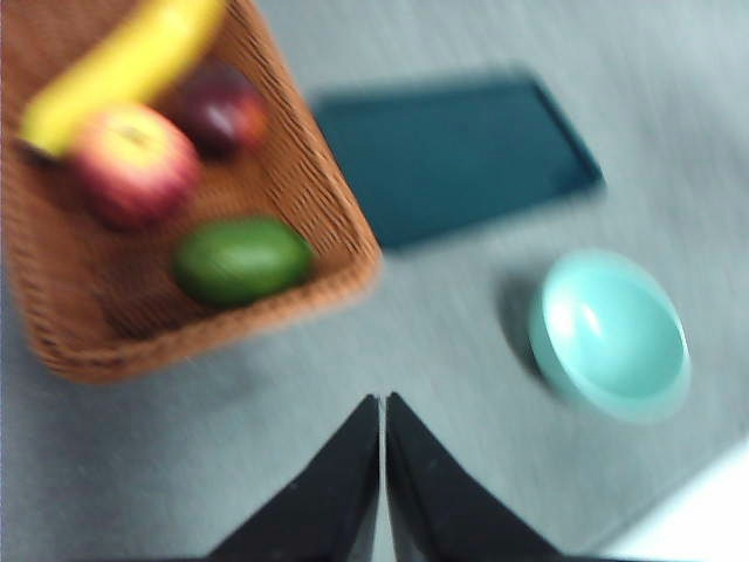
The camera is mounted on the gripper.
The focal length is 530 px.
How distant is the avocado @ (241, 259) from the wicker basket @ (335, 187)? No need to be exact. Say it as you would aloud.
Eight centimetres.

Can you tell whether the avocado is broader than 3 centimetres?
Yes.

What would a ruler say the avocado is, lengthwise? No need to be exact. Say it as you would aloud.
Eight centimetres.

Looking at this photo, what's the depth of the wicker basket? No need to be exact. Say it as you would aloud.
Thirty-six centimetres.

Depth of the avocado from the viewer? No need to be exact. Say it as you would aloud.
Thirty-two centimetres.

